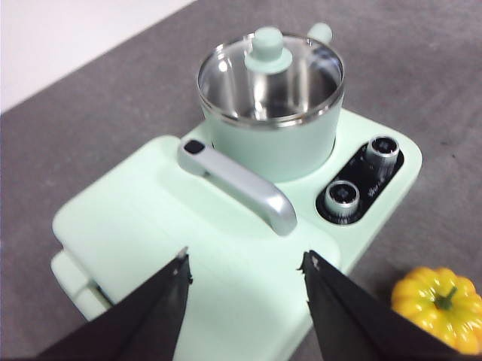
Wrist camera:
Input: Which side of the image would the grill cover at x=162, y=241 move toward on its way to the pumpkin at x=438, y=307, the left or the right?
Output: Right.
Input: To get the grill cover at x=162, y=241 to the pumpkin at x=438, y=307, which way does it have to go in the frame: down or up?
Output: Down.
